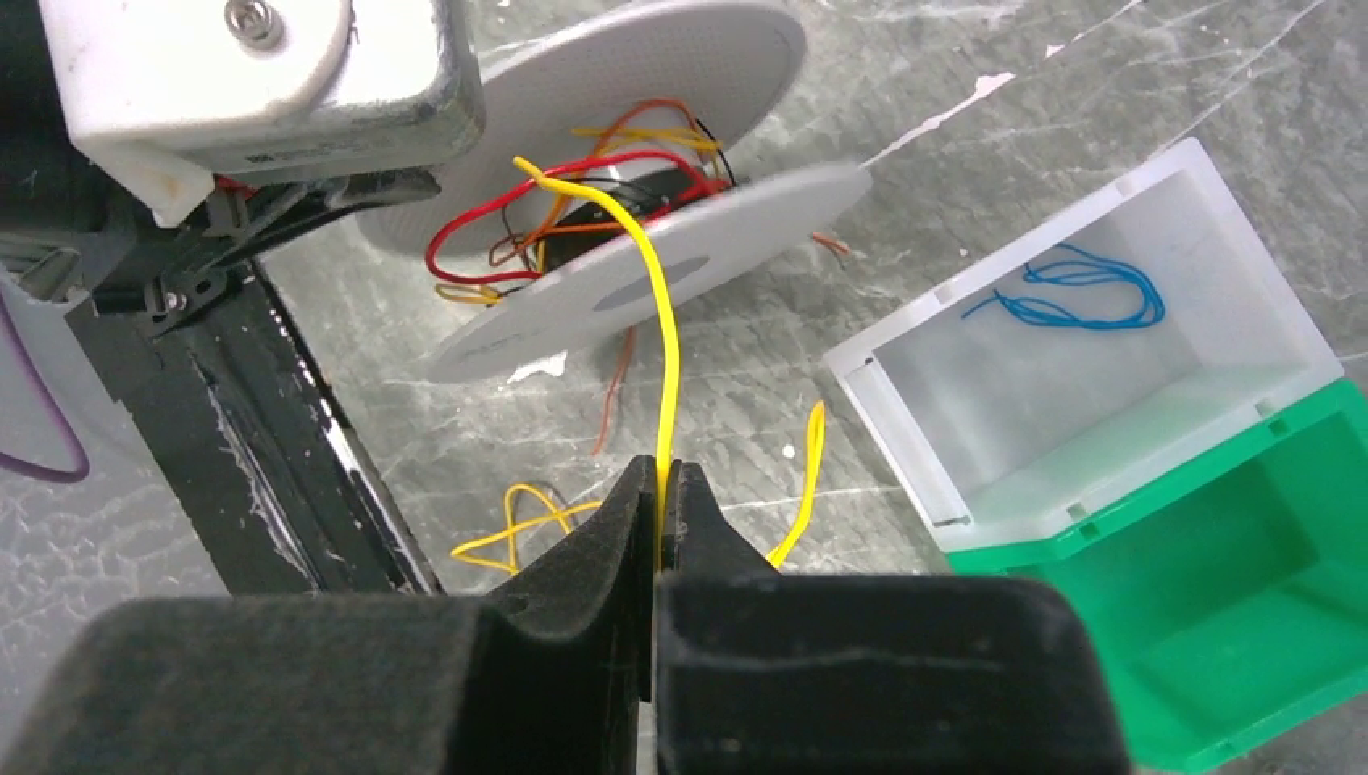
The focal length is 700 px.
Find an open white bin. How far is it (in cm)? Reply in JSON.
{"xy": [1097, 372], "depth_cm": 37.5}
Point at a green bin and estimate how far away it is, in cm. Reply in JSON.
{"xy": [1259, 598], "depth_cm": 36.8}
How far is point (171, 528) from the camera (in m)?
0.440
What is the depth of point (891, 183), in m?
0.387
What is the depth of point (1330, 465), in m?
0.317
